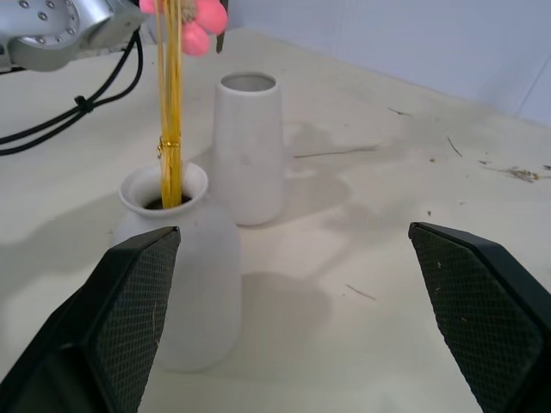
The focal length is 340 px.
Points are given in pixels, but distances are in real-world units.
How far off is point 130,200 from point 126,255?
0.110m

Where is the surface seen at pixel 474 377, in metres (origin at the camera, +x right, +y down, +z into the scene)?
(0.044, 0.037, 0.072)

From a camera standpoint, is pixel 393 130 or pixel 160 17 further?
pixel 393 130

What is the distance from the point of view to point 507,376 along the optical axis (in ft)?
0.206

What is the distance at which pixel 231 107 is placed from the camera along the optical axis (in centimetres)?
27.6

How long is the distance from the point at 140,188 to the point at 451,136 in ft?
1.579

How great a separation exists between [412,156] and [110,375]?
18.36 inches

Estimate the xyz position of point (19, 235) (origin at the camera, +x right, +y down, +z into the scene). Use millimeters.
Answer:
(-238, 28, 319)

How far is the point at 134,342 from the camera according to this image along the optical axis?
0.069 meters

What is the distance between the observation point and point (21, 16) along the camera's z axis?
205 mm

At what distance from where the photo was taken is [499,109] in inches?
23.81

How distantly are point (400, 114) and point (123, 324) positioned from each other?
580 mm

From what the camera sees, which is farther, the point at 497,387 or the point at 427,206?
the point at 427,206

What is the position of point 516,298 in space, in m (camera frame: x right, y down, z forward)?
(0.045, 0.017, 0.061)

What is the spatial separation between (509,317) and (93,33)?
0.272m

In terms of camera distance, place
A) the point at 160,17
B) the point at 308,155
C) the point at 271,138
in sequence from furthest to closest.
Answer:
1. the point at 308,155
2. the point at 271,138
3. the point at 160,17

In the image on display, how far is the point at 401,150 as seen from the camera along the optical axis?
1.542ft

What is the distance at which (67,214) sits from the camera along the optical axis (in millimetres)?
343

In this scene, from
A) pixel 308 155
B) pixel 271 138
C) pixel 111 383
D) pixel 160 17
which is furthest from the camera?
pixel 308 155

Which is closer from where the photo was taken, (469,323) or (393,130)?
(469,323)

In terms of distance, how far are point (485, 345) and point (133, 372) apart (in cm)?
7.2

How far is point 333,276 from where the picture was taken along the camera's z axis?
29.6 centimetres

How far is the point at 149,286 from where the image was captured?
7.7 cm
